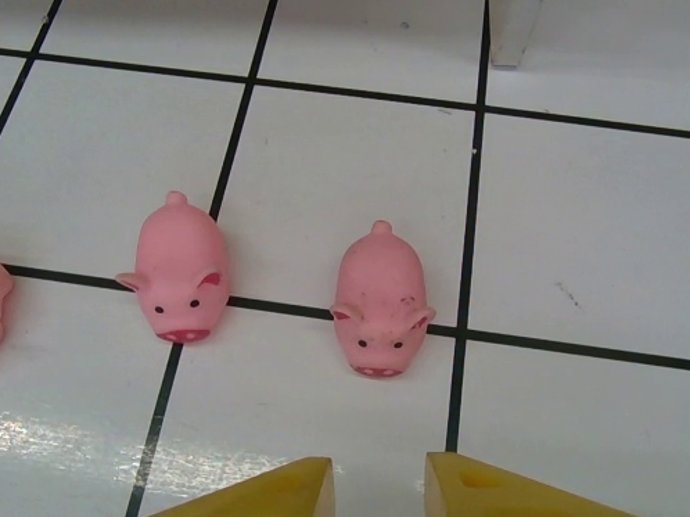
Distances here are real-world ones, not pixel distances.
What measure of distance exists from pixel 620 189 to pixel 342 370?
5.22 inches

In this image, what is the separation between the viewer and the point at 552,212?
0.699ft

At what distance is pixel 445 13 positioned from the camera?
256 mm

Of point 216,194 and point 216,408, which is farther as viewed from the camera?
point 216,194

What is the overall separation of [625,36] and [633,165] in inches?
2.74

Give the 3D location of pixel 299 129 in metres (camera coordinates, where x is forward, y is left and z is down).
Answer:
(0.232, 0.019, -0.054)

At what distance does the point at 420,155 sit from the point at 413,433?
110mm

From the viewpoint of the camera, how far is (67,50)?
0.253 meters

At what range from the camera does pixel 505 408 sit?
184 mm

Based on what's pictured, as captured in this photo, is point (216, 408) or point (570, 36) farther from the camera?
point (570, 36)

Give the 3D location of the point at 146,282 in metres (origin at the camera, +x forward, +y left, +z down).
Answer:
(0.178, 0.064, 0.008)

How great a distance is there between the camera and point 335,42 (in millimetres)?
251

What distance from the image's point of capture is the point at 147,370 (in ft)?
0.634

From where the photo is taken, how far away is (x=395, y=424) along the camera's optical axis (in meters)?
0.183

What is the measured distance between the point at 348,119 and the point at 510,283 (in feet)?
0.314

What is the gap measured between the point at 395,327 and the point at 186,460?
83 millimetres

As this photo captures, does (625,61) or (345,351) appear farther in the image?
(625,61)

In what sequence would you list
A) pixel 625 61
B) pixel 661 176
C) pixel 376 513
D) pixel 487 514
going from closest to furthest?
pixel 487 514 → pixel 376 513 → pixel 661 176 → pixel 625 61

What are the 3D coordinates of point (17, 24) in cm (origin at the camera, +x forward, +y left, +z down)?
(26.0, 15.0, -10.7)

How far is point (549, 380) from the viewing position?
0.613 feet

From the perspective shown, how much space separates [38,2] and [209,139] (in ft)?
0.385

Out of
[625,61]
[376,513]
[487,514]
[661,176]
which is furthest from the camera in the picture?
[625,61]

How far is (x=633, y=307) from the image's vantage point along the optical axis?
19.7cm
